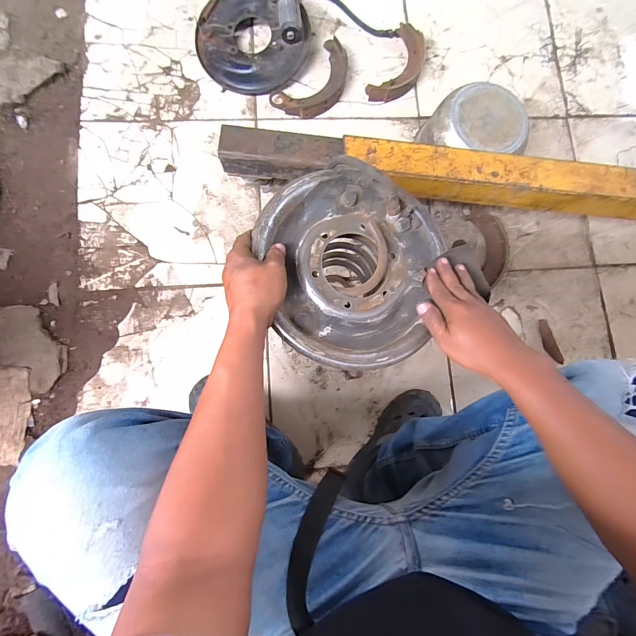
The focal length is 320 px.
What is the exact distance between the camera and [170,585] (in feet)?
0.667

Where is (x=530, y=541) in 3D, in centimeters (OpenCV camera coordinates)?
(21.9, 23.0, 32.8)

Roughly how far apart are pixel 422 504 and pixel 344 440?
31.4 centimetres

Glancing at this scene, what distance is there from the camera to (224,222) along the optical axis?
0.727m

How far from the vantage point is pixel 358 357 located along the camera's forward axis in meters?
0.390

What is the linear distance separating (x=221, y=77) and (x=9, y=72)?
17.62 inches

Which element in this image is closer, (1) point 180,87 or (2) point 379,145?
(2) point 379,145

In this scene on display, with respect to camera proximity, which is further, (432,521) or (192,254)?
(192,254)

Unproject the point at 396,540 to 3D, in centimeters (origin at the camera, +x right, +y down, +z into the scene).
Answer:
(8.4, 23.8, 34.1)

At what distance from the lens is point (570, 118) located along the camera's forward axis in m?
0.813

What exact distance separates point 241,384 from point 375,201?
31.3cm

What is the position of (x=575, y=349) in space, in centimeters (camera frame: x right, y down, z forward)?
(60.3, 7.4, 74.5)

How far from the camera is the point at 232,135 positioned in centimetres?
56.5

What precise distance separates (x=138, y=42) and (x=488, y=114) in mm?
813

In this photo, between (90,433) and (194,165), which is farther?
(194,165)

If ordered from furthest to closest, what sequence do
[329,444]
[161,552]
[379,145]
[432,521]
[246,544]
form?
[329,444], [379,145], [432,521], [246,544], [161,552]

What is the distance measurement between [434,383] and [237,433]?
0.547m

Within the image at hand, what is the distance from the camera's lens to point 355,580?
0.316 m

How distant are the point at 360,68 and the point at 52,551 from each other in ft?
3.390

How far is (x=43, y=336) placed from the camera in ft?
2.129

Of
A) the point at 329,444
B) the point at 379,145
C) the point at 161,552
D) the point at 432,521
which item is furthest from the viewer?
the point at 329,444

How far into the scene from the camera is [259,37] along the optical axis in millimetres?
778

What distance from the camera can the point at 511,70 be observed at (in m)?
0.814
